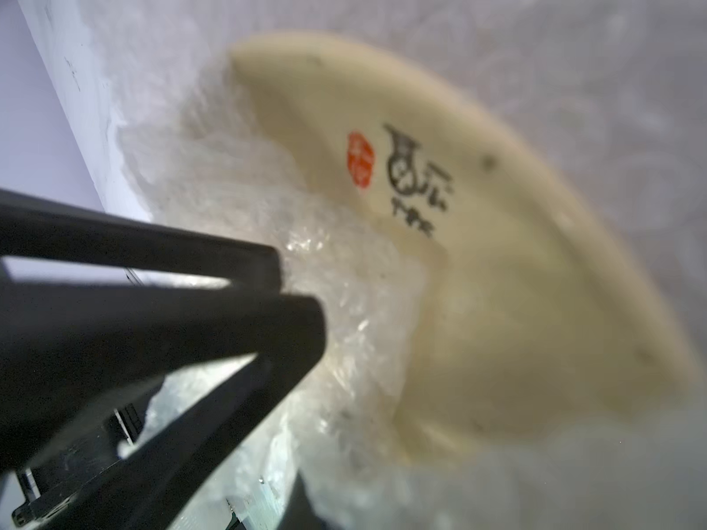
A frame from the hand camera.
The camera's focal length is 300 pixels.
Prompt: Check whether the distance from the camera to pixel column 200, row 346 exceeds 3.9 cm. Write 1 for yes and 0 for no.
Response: 1

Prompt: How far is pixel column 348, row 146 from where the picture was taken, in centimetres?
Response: 7.1 cm

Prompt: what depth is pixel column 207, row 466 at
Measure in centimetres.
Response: 5.9 cm

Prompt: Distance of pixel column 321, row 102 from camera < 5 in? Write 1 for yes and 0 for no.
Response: 1

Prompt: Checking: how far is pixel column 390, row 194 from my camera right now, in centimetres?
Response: 7.0 cm

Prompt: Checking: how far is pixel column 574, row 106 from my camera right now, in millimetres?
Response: 44 mm

